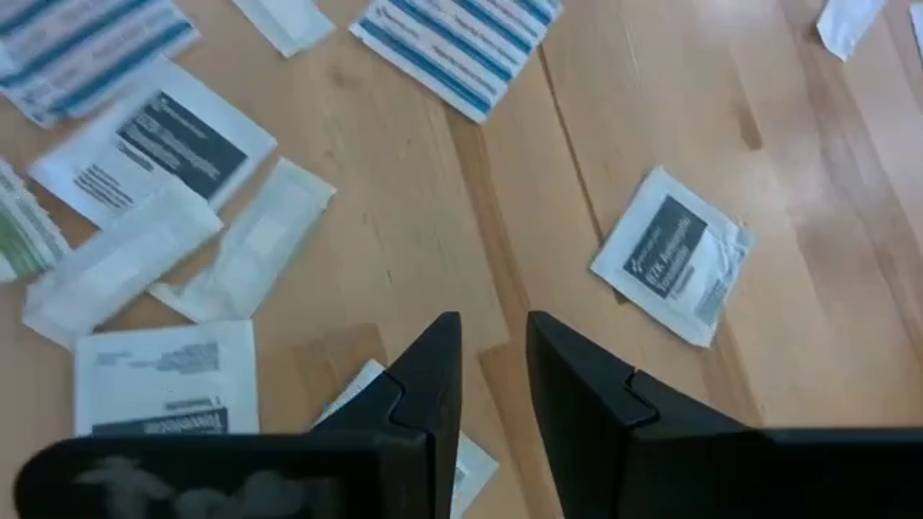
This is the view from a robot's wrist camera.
In a copy of this image mirrored left-to-right, is the blue-striped strip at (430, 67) to the right or left of the white packet at (674, 253)?
Right.
To push the white packet at (674, 253) out of the shot without it ever being centred, should the camera turn left or right?
Left.
